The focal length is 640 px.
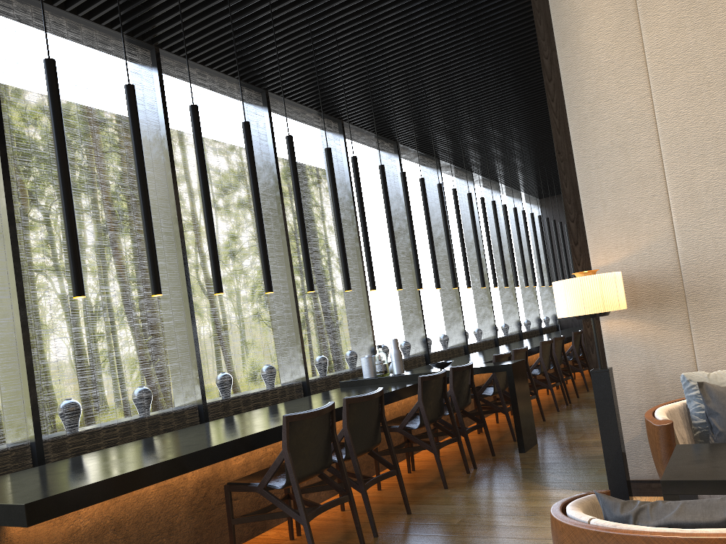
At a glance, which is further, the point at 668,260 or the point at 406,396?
the point at 406,396

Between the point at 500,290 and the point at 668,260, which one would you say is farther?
the point at 500,290

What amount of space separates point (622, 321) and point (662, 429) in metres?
0.90

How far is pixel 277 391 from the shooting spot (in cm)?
637

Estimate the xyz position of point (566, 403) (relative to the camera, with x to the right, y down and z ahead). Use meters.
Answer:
(2.44, 1.58, 7.60)

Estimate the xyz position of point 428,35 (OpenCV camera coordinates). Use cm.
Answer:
(63, -226, 628)

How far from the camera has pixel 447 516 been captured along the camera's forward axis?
3853mm

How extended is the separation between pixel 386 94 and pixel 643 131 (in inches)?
170

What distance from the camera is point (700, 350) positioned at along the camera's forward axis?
3582mm

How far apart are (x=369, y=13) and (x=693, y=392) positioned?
4149 millimetres

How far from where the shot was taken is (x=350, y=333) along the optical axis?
26.9 ft

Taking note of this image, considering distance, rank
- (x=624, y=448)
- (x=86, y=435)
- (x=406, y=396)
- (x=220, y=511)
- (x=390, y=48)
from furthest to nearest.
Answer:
(x=390, y=48) > (x=406, y=396) > (x=86, y=435) > (x=220, y=511) > (x=624, y=448)

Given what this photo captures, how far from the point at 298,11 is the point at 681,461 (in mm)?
4598

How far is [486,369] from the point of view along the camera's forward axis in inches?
217

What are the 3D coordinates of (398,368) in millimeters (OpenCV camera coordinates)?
(336, 929, 6088)

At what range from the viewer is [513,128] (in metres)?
9.72

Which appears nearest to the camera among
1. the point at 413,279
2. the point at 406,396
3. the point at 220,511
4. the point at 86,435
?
the point at 220,511

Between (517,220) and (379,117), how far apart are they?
3.02m

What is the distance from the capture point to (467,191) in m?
12.2

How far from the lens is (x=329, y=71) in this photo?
6.84 meters

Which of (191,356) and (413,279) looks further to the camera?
(413,279)

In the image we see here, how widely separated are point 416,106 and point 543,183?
271 inches

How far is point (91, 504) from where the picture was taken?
108 inches
